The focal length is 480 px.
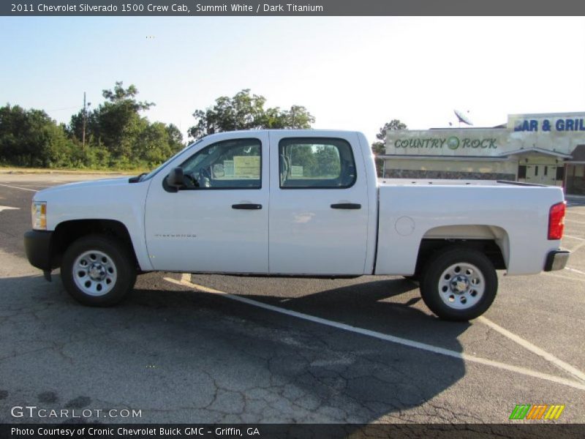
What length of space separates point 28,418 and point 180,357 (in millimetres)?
1285

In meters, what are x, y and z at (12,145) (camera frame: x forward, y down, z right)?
(48.69, -7.53, -28.74)

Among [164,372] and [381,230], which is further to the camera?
[381,230]

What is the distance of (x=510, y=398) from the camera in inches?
144

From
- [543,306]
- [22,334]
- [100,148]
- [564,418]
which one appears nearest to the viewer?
[564,418]

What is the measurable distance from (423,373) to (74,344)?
314cm

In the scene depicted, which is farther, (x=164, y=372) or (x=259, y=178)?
(x=259, y=178)

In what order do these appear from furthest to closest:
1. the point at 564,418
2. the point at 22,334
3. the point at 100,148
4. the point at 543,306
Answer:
the point at 100,148 → the point at 543,306 → the point at 22,334 → the point at 564,418

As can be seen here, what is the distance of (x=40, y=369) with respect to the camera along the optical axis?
3863 mm

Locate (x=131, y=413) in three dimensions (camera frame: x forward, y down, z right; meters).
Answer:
(3.29, 1.34, -1.12)

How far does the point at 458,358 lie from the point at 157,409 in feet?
8.77

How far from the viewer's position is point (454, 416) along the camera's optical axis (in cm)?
338

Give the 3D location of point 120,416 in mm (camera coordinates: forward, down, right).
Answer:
(3244, 1346, -1176)

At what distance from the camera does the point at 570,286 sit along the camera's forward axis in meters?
7.09

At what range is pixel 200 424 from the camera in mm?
3178

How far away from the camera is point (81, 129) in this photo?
65.8 metres

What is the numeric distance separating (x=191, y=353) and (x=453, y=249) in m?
2.99

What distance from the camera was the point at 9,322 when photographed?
4.91 m

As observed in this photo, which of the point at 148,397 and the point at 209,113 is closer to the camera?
the point at 148,397

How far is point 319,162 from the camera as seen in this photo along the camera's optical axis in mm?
5227

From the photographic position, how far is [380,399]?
3.57 m

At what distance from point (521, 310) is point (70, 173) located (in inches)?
1581

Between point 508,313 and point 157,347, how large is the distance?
4071 millimetres
